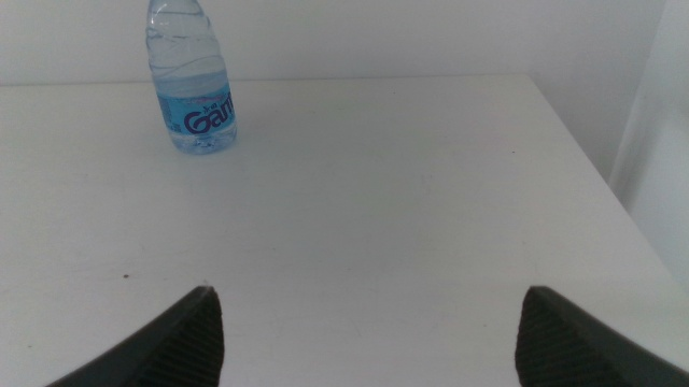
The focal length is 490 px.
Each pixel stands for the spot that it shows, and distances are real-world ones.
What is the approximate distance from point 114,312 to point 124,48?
0.408 metres

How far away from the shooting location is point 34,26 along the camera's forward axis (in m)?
0.587

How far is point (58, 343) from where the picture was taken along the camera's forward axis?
11.41 inches

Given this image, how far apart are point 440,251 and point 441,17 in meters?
0.337

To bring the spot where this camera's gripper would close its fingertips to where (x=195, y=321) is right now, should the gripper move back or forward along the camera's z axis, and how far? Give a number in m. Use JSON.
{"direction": "back", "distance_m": 0.019}

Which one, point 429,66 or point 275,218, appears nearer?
point 275,218

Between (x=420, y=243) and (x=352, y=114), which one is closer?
(x=420, y=243)

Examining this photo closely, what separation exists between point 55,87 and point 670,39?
2.352ft

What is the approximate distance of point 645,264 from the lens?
336 millimetres

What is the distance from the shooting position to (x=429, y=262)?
1.122ft

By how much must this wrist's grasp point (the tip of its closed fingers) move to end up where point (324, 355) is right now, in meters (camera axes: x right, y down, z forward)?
(-0.018, 0.062, 0.163)

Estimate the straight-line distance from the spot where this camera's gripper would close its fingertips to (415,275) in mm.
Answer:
219

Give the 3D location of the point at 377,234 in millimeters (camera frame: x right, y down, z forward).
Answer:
(25, 32, 367)

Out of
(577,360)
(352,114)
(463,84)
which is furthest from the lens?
(463,84)

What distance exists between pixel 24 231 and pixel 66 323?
4.28 inches

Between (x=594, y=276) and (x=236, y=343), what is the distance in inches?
9.33

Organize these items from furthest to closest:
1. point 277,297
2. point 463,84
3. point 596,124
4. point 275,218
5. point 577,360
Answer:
1. point 596,124
2. point 463,84
3. point 275,218
4. point 277,297
5. point 577,360

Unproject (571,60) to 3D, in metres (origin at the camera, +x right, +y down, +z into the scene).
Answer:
(0.279, -0.163, 0.603)

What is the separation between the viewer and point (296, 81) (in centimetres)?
60.8

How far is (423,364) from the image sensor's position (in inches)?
10.82

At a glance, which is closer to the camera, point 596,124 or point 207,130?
point 207,130

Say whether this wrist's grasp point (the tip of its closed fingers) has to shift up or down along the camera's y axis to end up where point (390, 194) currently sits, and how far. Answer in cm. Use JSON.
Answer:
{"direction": "up", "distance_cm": 3.0}

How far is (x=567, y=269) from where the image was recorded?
13.14 inches

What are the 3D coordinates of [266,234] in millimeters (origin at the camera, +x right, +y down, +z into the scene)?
(-59, 32, 368)

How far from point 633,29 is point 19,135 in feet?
2.250

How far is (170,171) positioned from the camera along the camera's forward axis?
438 mm

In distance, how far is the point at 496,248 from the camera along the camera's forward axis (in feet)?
1.157
